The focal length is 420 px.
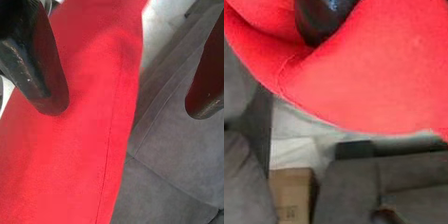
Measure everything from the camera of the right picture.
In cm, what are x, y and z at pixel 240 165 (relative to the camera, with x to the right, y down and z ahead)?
(-15.0, 8.3, 68.9)

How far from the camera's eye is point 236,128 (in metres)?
0.736

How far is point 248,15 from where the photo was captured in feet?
0.300

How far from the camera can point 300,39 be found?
0.091 meters

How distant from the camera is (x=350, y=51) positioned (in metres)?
0.068

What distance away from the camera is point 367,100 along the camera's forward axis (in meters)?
0.082

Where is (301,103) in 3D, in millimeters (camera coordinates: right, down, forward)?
(-7, -2, 94)

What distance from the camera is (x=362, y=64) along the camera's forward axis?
0.070 metres

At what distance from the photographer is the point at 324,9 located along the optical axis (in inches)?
2.65

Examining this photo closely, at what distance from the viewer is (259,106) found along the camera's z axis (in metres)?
0.864

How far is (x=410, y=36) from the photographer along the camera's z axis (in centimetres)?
6.4
